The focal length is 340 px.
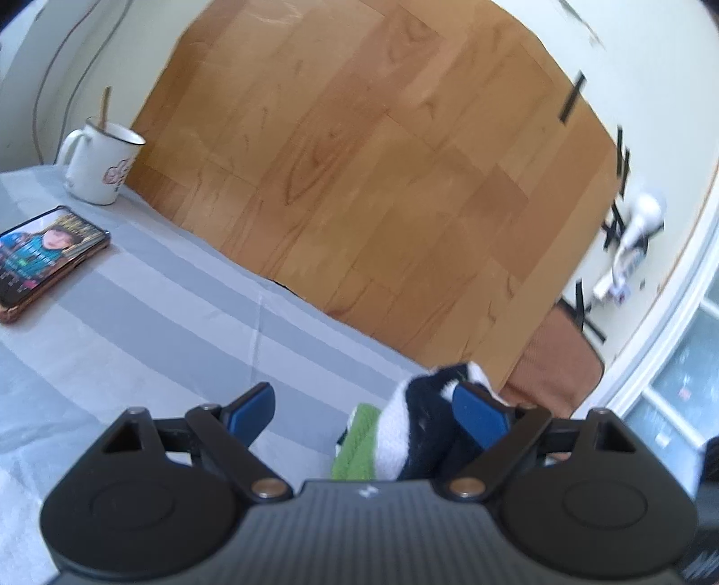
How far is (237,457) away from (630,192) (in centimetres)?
78.5

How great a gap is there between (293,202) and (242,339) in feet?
0.77

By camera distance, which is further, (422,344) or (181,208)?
(422,344)

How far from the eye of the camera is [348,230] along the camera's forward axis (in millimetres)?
470

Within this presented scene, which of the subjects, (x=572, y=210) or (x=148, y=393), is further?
(x=572, y=210)

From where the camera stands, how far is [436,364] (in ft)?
1.88

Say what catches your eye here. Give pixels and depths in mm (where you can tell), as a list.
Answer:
- phone (40, 256)
- grey striped cloth (157, 315): 230 mm
- brown cushion (557, 360): 621 mm
- white mug (101, 162): 254 mm
- wooden board (382, 157): 431 mm

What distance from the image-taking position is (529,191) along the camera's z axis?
48.1 cm

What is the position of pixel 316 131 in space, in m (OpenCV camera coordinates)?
(-0.070, -0.239, 0.402)

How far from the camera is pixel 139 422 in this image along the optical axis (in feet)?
0.25

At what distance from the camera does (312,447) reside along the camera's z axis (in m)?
0.23

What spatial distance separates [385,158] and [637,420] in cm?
81.5

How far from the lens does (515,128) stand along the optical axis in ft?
1.42

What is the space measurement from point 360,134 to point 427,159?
0.333ft

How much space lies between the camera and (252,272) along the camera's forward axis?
0.45 m

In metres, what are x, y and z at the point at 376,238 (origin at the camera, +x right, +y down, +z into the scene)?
(0.012, -0.103, 0.481)

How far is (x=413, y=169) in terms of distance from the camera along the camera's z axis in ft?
1.46

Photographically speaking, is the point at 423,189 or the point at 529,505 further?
the point at 423,189
